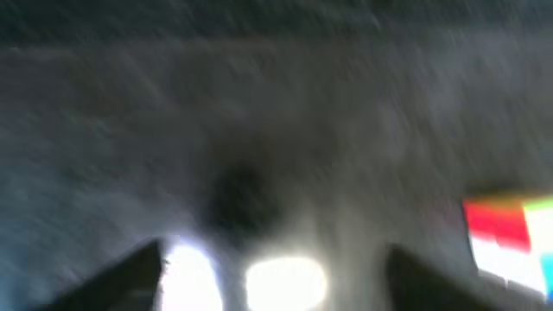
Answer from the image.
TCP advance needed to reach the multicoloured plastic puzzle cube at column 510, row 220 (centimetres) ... 8.1
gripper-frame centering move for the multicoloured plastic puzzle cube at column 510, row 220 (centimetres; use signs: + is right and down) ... (16.2, 5.7)
